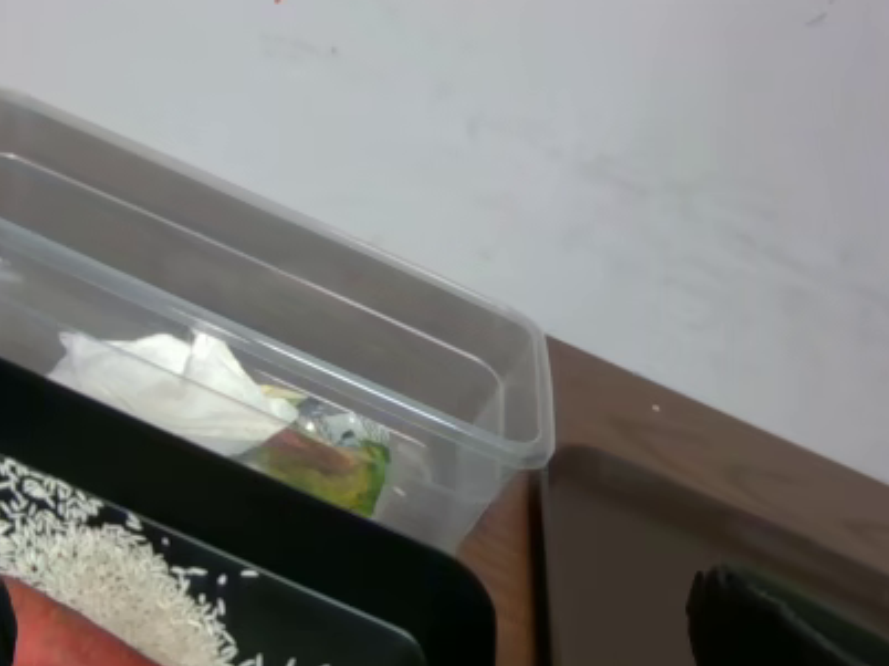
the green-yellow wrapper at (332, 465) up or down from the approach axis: Down.
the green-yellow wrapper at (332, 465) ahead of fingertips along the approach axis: 0.19 metres.
